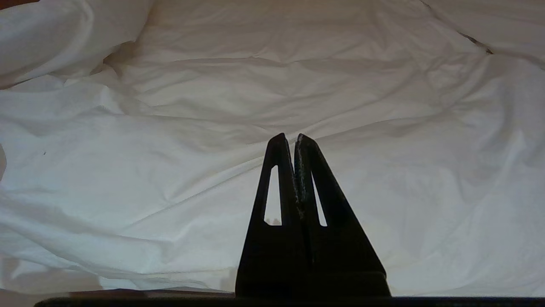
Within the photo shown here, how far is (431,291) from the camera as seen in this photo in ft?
1.129

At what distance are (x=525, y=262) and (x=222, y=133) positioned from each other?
0.441m

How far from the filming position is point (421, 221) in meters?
0.342

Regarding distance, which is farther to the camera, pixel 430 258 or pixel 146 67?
pixel 146 67

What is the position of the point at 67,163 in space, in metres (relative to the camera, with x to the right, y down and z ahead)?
(-0.261, 0.013, 0.346)

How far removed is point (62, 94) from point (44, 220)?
0.627ft

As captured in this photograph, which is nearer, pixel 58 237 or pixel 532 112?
pixel 58 237

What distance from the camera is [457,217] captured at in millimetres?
350

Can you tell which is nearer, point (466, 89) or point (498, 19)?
point (466, 89)

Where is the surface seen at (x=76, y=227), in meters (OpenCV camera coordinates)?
(-0.234, 0.089, 0.323)

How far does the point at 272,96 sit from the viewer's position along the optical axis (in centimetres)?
52.7

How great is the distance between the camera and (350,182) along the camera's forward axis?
0.338 metres

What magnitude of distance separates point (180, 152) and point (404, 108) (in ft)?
1.258

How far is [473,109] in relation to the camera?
43.8cm

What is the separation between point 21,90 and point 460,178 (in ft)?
2.018

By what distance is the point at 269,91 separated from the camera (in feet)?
1.746

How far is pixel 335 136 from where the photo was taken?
39.6 centimetres

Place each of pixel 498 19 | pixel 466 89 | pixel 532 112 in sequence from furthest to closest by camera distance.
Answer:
1. pixel 498 19
2. pixel 466 89
3. pixel 532 112

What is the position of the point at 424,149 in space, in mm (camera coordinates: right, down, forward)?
(208, -4, 373)

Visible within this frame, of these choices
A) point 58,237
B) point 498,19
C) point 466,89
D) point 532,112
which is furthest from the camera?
point 498,19

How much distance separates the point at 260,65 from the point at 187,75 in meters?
0.149

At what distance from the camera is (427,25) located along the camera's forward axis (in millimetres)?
759

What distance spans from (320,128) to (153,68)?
1.363 ft
